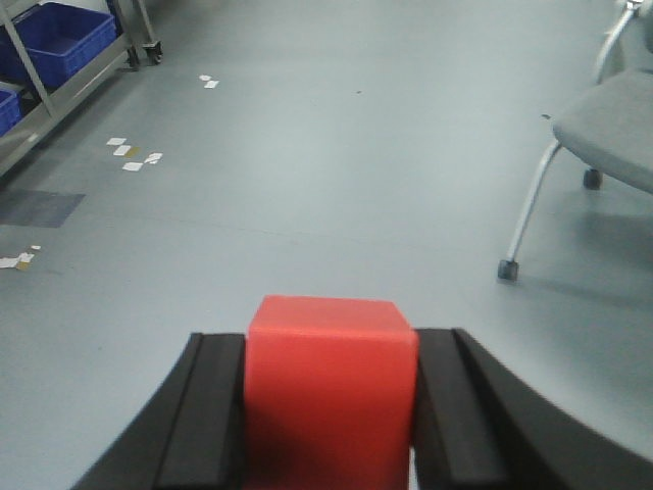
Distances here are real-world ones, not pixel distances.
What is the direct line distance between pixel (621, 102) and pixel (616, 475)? Around 3.8 feet.
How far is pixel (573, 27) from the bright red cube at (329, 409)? Around 8.5 feet.
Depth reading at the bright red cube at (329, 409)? Around 0.3 feet.
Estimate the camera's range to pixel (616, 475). Around 0.2 feet.
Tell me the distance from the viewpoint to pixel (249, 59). Around 7.9 feet.
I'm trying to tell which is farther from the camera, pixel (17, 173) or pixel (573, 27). Pixel (573, 27).
